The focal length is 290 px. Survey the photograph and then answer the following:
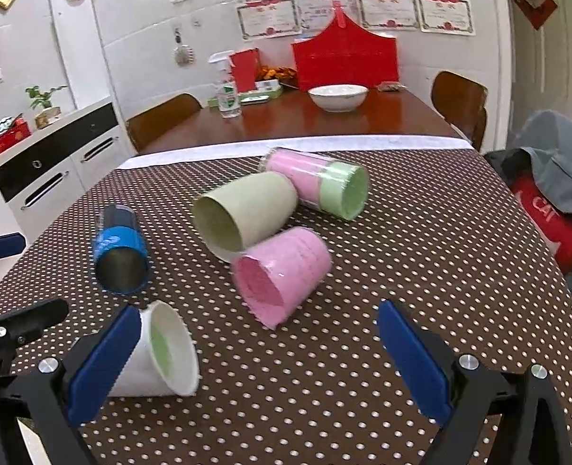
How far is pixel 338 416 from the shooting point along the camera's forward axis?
17.3 centimetres

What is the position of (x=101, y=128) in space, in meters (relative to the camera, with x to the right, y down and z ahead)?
(-1.012, -0.573, 1.314)

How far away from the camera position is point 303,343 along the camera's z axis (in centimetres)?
22.8

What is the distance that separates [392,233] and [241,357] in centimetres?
20.9

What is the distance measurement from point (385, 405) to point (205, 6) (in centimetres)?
152.0

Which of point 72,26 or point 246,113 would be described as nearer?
point 246,113

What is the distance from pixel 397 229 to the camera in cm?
32.5

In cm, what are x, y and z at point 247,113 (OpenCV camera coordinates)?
(-11.6, -37.2, 86.2)

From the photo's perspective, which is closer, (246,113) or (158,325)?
(158,325)

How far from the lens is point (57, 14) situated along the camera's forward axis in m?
0.98

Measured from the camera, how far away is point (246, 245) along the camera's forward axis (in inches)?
11.15

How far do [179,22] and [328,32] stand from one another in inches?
29.67

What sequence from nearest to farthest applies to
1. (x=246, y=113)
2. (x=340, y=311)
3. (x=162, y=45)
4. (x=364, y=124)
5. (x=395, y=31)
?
(x=340, y=311) → (x=364, y=124) → (x=246, y=113) → (x=395, y=31) → (x=162, y=45)

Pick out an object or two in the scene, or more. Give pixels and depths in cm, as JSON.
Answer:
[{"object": "green cup", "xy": [244, 214], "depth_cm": 27.7}, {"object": "pink cup", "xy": [282, 274], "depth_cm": 22.2}, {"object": "blue metal cup", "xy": [121, 250], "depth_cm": 27.9}, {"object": "red box", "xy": [346, 60], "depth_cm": 95.8}, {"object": "white bowl", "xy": [337, 97], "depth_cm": 70.3}]

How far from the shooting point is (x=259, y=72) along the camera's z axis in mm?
1143

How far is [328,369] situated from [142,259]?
217 mm

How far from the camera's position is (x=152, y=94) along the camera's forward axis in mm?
1345

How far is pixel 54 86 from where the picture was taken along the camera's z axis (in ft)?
3.91
